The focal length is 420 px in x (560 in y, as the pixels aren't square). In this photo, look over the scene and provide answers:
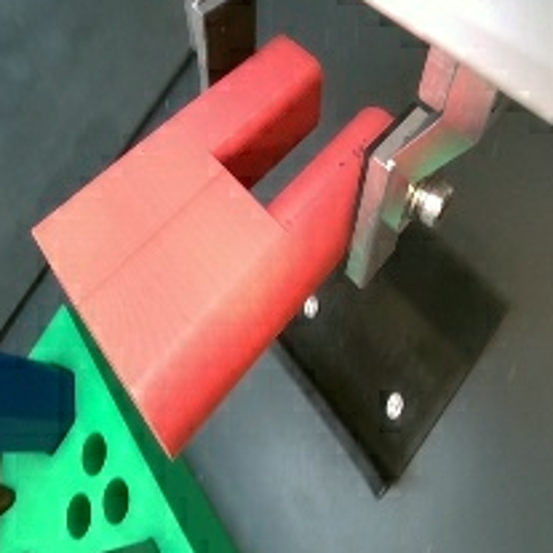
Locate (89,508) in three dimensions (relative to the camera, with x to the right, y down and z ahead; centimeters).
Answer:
(-14.0, 13.1, 31.0)

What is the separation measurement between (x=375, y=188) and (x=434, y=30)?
50mm

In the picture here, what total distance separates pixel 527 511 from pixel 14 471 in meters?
0.352

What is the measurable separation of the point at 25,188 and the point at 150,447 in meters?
0.235

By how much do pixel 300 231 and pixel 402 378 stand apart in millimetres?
176

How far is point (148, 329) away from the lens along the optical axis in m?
0.109

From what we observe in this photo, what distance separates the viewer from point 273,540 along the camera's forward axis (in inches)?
11.39

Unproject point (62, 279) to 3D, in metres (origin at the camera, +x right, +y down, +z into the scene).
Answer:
(-0.060, 0.001, 0.115)

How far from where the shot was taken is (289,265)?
12.7 centimetres

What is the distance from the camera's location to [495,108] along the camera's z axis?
0.097 metres

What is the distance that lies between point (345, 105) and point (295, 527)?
244 mm

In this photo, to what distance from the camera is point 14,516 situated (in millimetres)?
305

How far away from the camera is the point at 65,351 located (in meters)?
0.322

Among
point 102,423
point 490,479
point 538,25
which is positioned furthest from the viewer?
point 102,423

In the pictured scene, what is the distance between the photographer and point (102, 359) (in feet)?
1.068

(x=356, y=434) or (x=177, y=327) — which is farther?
(x=356, y=434)

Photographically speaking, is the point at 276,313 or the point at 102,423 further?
the point at 102,423

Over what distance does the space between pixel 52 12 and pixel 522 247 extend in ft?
1.334

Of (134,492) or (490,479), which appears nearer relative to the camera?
(490,479)

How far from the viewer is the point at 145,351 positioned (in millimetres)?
106

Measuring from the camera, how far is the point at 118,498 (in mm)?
298

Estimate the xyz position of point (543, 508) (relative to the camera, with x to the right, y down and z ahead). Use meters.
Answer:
(0.153, 0.100, 0.244)

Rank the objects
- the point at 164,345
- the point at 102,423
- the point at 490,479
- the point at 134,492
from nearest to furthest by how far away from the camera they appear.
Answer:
1. the point at 164,345
2. the point at 490,479
3. the point at 134,492
4. the point at 102,423
